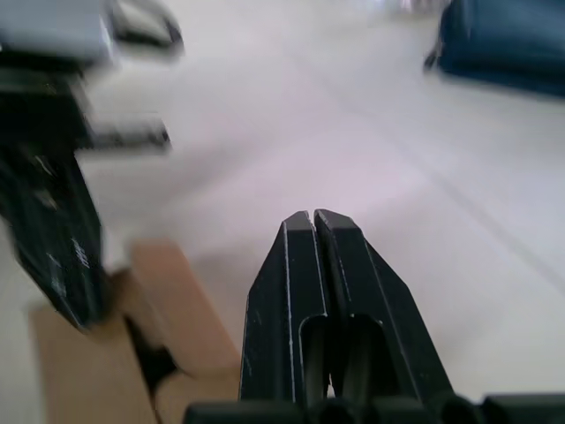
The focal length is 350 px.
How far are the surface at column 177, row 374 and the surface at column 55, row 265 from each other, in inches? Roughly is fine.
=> 2
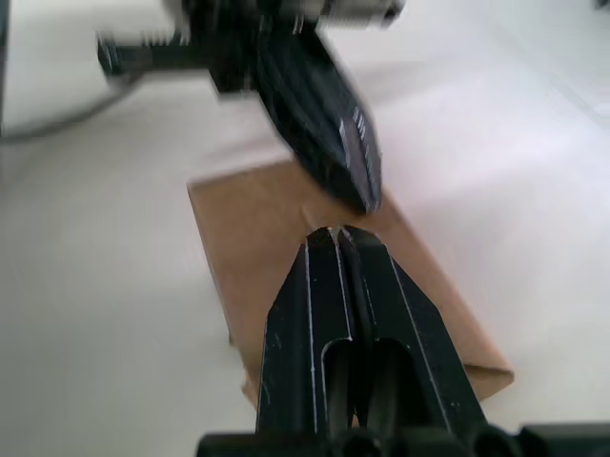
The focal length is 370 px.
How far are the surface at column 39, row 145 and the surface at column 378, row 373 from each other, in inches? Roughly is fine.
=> 9
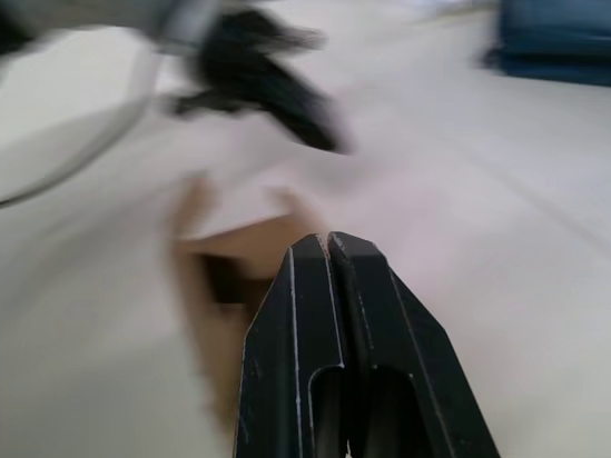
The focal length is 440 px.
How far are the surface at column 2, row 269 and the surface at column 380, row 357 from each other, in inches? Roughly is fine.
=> 13
